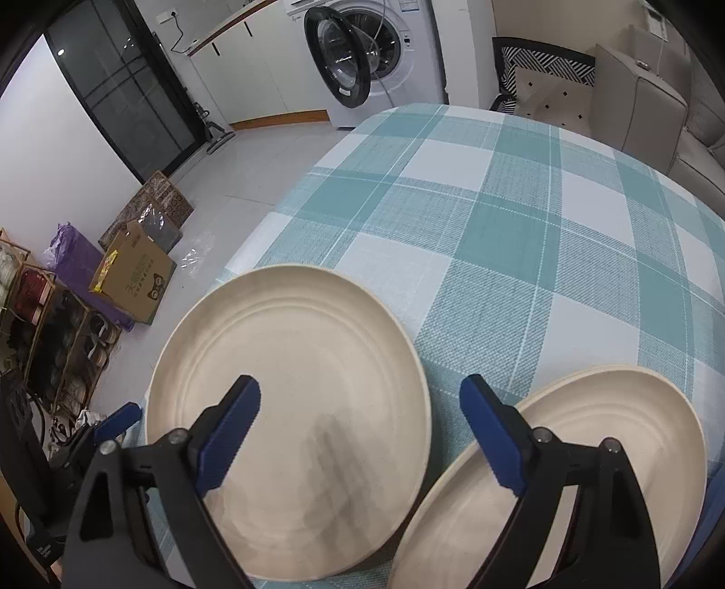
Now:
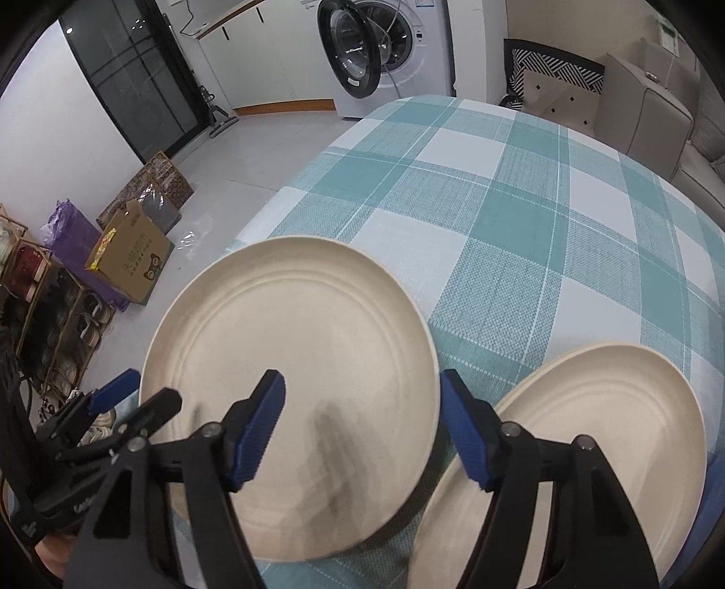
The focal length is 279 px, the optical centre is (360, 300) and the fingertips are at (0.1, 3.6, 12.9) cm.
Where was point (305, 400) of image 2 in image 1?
[301, 422]
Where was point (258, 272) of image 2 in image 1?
[247, 302]
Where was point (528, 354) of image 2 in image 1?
[514, 381]
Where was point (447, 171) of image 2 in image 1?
[432, 187]
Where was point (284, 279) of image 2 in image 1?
[273, 307]
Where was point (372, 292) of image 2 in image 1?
[358, 316]
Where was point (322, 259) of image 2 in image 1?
[308, 286]
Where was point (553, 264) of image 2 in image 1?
[543, 280]
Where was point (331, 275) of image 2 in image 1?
[318, 301]
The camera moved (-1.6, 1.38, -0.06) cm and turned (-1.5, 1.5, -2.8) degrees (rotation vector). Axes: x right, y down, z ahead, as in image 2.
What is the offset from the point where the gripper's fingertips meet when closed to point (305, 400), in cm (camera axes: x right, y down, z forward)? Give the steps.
Match in image 1: (301, 422)
Lens distortion: too large to triangulate
Depth by eye: about 14.5 cm
Right of the camera: about -3.0 cm
Down from the camera: about 5.5 cm
Offset = (right, down, depth) - fingertips = (-3.0, 5.5, 14.5) - (0.1, 3.6, 12.9) = (-3.1, 1.9, 1.6) cm
Would closing now pinch that exact spot? no
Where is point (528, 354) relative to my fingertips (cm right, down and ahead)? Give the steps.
Match in image 1: (514, 381)
Lens distortion: too large to triangulate
Depth by eye: about 13.3 cm
Right of the camera: about 9.4 cm
Down from the camera: about 3.0 cm
Offset = (right, down, depth) - fingertips = (9.4, 3.0, 13.3) - (0.1, 3.6, 12.9) = (9.3, -0.6, 0.4) cm
Would closing now pinch that exact spot? no
